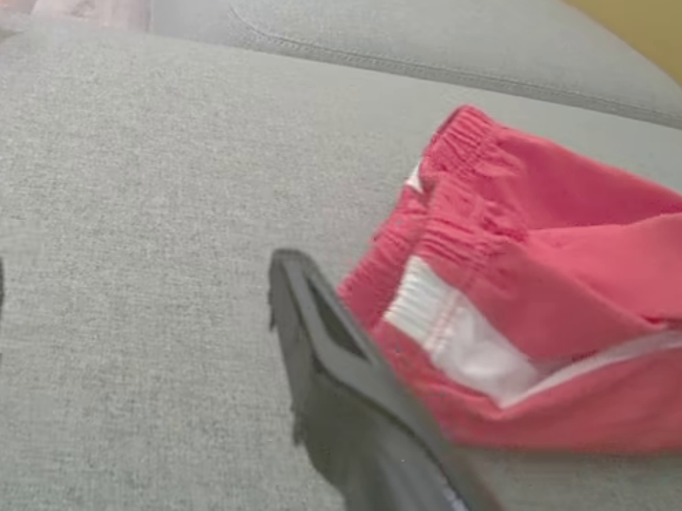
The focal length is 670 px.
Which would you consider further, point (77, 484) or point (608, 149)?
point (608, 149)

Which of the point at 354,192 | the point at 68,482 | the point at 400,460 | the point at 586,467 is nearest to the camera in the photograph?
the point at 400,460

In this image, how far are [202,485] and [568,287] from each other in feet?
0.37

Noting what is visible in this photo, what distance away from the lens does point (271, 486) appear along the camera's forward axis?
19.3 centimetres

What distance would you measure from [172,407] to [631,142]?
0.41 meters

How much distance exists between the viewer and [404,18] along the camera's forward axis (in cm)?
72.5

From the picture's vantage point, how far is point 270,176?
306 millimetres

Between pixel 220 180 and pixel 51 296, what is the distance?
105 mm

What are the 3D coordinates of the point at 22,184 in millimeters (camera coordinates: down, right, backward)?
(-27, -122, -242)

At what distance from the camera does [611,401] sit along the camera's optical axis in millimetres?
228

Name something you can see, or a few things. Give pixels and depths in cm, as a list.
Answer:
- garment (627, 313): 21.7 cm

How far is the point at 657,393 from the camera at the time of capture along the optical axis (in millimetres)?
233

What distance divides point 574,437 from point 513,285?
0.06 m

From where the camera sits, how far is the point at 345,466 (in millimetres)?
83

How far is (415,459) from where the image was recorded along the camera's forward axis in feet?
0.25

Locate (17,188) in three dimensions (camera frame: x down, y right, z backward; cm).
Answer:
(-2.6, -12.3, -24.0)

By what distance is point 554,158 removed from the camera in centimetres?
29.9

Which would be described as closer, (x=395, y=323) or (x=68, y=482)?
(x=68, y=482)
